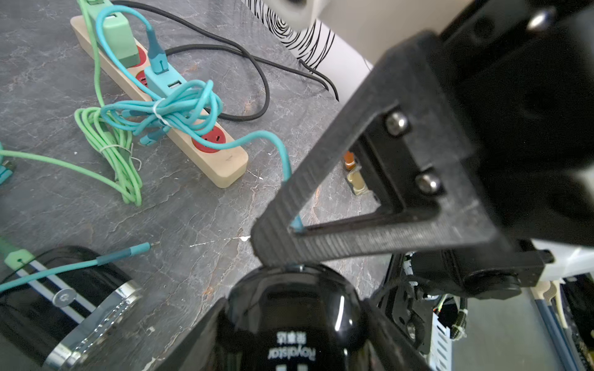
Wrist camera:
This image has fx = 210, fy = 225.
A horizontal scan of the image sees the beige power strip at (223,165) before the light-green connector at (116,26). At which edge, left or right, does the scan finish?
Left.
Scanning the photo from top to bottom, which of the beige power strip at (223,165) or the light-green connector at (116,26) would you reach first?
The light-green connector.
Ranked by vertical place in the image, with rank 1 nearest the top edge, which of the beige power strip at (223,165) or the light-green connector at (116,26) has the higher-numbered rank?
The beige power strip.
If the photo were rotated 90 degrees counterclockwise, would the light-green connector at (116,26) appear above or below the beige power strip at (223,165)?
Below.
